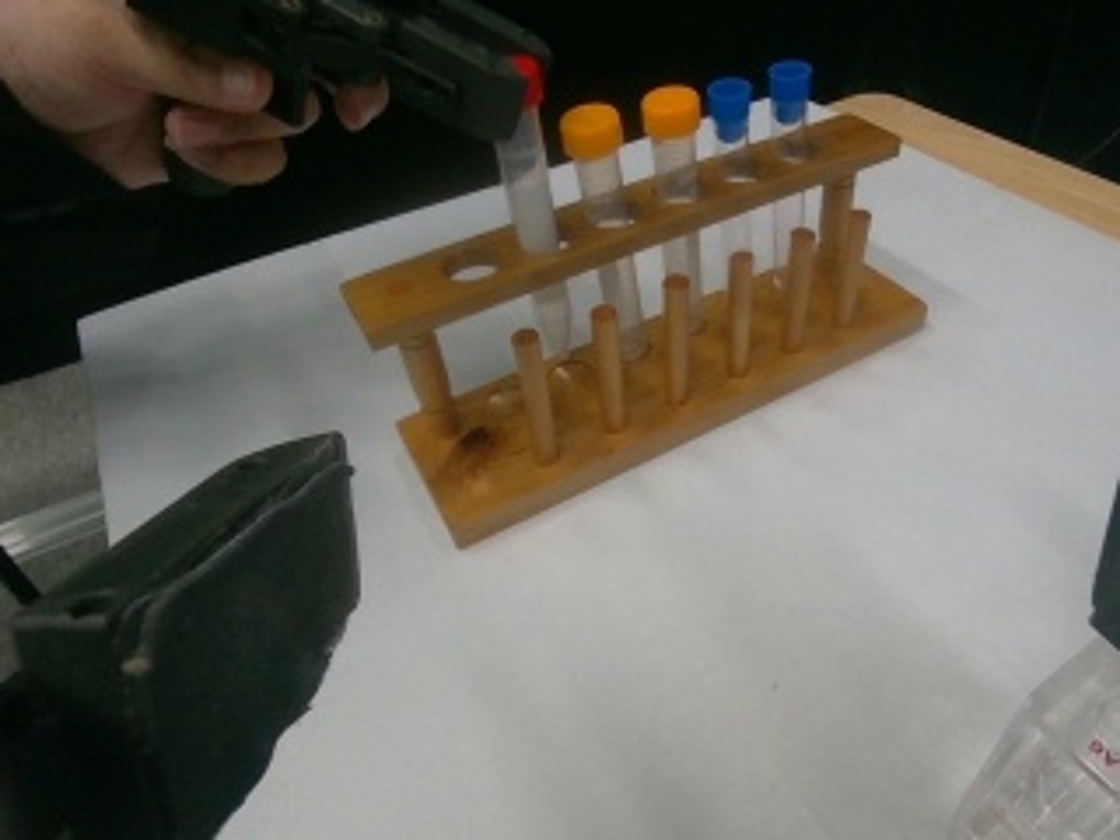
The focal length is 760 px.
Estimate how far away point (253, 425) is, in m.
0.35
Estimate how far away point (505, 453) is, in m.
0.30
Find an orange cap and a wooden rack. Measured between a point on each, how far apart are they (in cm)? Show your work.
Orange cap: pixel (593, 120), depth: about 26.4 cm
Wooden rack: pixel (519, 442), depth: about 30.7 cm
Difference in the image plane: about 11.8 cm
Depth difference = 30.7 - 26.4 = 4.3 cm
Distance = sqrt(difference in the image plane^2 + depth difference^2) = sqrt(11.8^2 + 4.3^2) = 12.6 cm
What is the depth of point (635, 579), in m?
0.27
